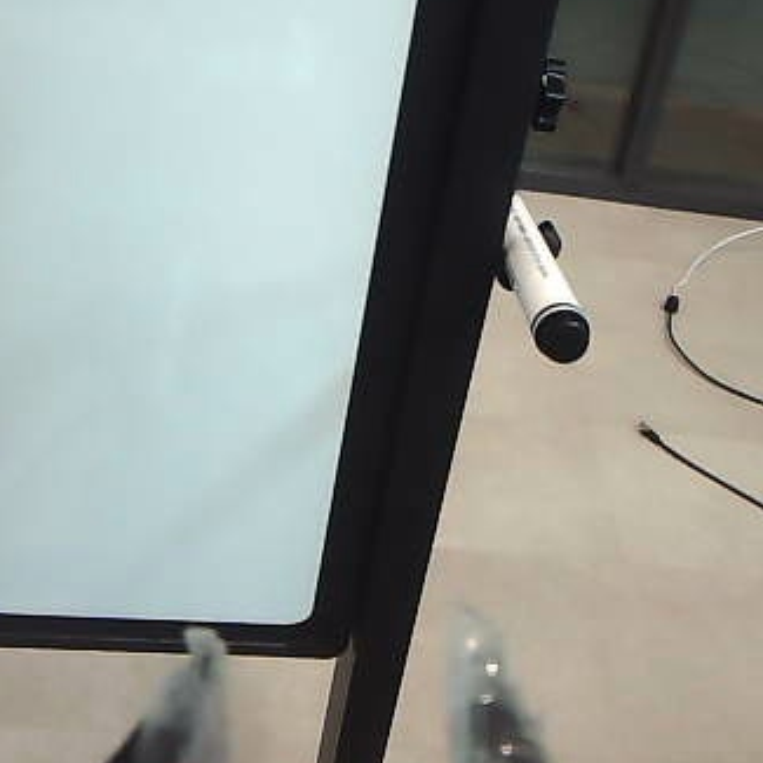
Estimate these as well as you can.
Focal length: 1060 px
fingers to the whiteboard stand leg @ <538, 289> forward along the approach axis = 181 mm
the whiteboard stand leg @ <538, 289> L/R of the jaws = right
